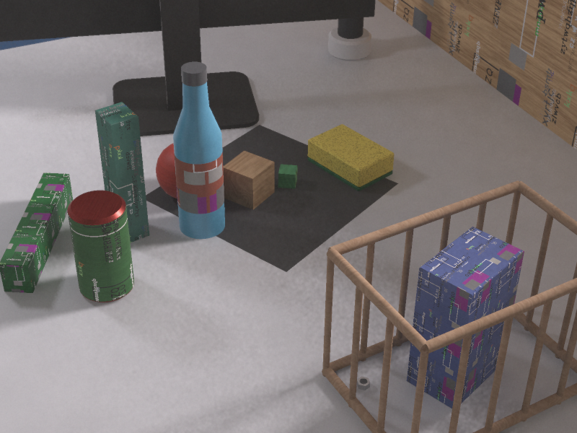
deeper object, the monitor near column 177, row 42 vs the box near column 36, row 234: The monitor.
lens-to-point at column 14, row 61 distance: 166 cm.
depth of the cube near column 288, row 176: 135 cm.
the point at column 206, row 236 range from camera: 126 cm.
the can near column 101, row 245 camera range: 111 cm.
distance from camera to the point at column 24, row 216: 123 cm.
